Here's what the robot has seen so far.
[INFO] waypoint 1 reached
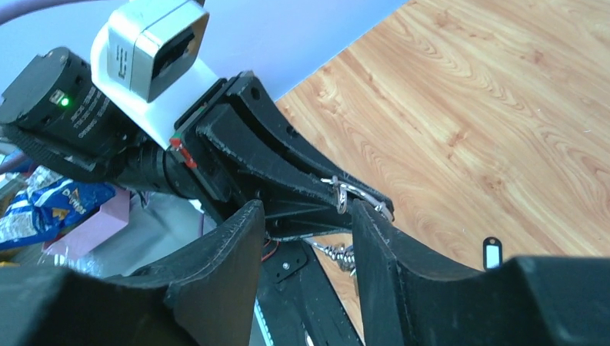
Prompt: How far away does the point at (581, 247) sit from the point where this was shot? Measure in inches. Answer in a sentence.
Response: The depth of the point at (581, 247) is 15.1 inches.

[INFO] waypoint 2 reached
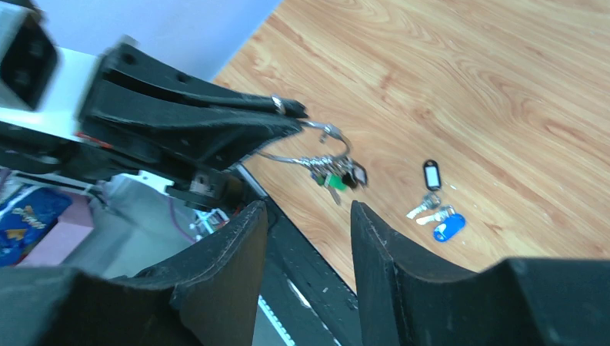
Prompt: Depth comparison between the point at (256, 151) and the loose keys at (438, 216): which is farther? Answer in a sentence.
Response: Of the point at (256, 151) and the loose keys at (438, 216), the one farther from the camera is the loose keys at (438, 216).

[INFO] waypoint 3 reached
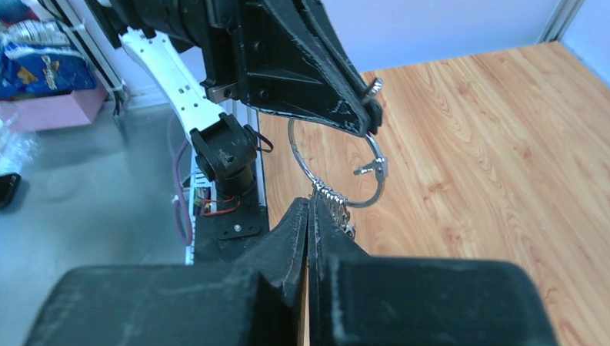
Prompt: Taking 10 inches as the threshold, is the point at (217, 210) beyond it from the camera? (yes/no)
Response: Yes.

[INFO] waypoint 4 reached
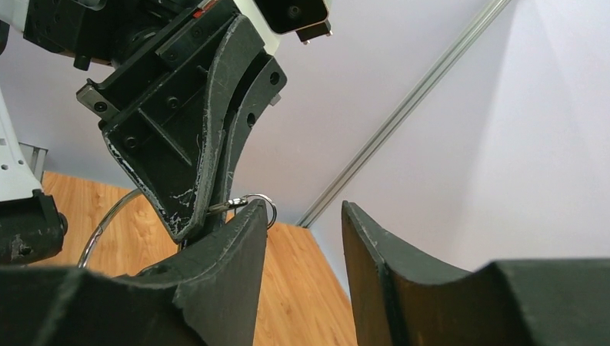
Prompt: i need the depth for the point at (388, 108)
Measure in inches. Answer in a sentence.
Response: The distance between the lens and the point at (388, 108) is 37.2 inches.

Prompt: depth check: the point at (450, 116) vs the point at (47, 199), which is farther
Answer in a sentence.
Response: Given the point at (450, 116) and the point at (47, 199), the farther one from the lens is the point at (450, 116).

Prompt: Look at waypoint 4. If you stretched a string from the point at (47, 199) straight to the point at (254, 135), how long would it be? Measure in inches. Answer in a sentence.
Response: The 3D distance between the point at (47, 199) and the point at (254, 135) comes to 18.7 inches.

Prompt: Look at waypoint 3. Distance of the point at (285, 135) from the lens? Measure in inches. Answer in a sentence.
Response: The point at (285, 135) has a depth from the camera of 25.2 inches.

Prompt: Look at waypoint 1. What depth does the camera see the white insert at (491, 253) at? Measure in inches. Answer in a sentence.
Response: The distance between the camera and the white insert at (491, 253) comes out to 16.5 inches.

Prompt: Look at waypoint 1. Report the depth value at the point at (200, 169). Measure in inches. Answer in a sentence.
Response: The point at (200, 169) sits 7.0 inches from the camera.

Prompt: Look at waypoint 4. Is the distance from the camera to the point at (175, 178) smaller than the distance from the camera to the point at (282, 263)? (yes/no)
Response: Yes.

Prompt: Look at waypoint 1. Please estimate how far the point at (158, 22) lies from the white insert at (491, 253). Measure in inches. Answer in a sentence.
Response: The distance from the point at (158, 22) to the white insert at (491, 253) is 17.5 inches.

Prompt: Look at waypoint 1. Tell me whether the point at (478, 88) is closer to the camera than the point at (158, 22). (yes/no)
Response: No.

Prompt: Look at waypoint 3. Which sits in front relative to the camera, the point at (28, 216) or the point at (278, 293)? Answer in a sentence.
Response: Comparing the point at (28, 216) and the point at (278, 293), the smaller distance from the camera belongs to the point at (278, 293).

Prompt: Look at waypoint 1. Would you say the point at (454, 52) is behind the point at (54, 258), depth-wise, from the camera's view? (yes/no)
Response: No.

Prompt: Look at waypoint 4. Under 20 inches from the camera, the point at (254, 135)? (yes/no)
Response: No.

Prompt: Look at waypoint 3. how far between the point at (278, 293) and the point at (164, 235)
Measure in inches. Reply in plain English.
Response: Straight-line distance, the point at (278, 293) to the point at (164, 235): 21.3 inches.

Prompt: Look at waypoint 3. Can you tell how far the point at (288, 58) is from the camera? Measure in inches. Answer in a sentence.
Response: The distance between the camera and the point at (288, 58) comes out to 7.4 inches.

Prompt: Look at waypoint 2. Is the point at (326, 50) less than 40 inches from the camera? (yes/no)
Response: Yes.

